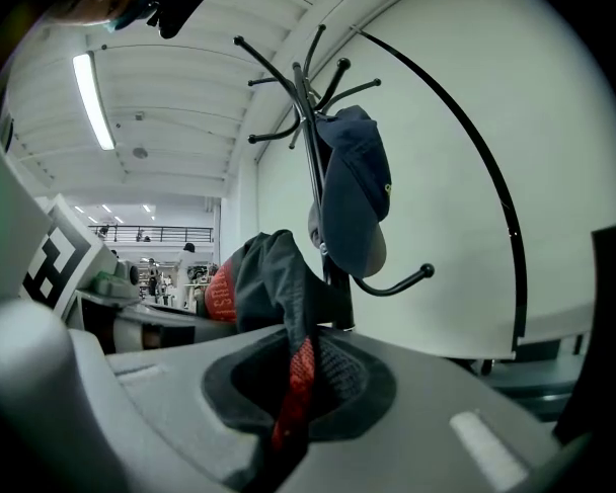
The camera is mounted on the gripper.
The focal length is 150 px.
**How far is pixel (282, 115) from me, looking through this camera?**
Pixel (282, 115) sits 125.0 centimetres from the camera.

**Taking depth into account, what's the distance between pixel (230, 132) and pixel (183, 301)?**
Going straight from pixel (230, 132) to pixel (183, 301) covers 292.4 centimetres.

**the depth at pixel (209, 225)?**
Pixel (209, 225) appears at a camera distance of 554.9 centimetres.

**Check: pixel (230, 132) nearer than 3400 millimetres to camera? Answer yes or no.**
Yes

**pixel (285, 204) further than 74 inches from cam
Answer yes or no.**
No

